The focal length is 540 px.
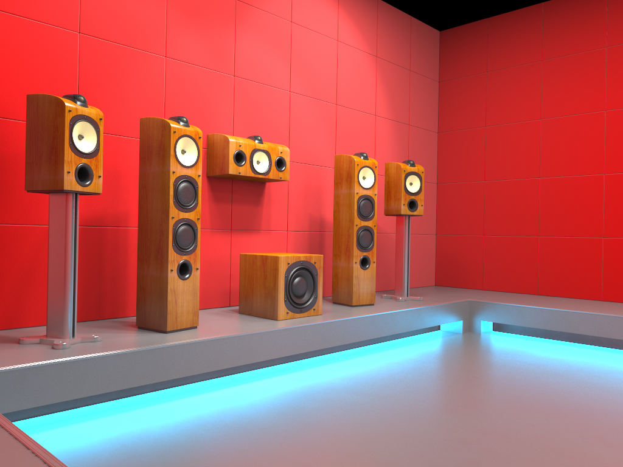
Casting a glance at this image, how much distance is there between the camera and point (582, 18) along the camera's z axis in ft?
14.4

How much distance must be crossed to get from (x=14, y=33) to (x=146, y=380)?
1757mm

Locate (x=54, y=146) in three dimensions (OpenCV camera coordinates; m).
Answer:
(-1.05, -0.36, 2.20)

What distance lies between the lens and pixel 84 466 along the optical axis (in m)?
1.67

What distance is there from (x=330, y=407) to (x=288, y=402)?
0.61 feet

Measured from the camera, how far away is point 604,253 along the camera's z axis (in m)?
4.24

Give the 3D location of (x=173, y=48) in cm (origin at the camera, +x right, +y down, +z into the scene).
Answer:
(-82, -109, 318)

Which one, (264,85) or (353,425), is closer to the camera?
(353,425)

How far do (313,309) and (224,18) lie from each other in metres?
1.92

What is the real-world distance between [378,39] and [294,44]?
1.03 m

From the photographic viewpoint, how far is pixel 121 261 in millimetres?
2969

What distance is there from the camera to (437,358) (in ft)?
10.6

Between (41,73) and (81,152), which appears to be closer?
(81,152)

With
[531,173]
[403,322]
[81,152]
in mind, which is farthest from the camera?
[531,173]

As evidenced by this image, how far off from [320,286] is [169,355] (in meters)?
1.15

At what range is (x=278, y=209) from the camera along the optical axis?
12.5 ft

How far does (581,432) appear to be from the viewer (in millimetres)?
2051

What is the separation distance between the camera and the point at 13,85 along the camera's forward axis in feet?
8.43

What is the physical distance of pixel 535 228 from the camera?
15.2 feet

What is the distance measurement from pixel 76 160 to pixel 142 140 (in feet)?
1.56

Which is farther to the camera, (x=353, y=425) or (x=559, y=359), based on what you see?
(x=559, y=359)

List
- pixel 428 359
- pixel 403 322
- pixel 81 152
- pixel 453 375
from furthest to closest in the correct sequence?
pixel 403 322 > pixel 428 359 > pixel 453 375 > pixel 81 152

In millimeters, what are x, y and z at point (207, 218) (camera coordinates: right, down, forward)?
(-648, -93, 3373)
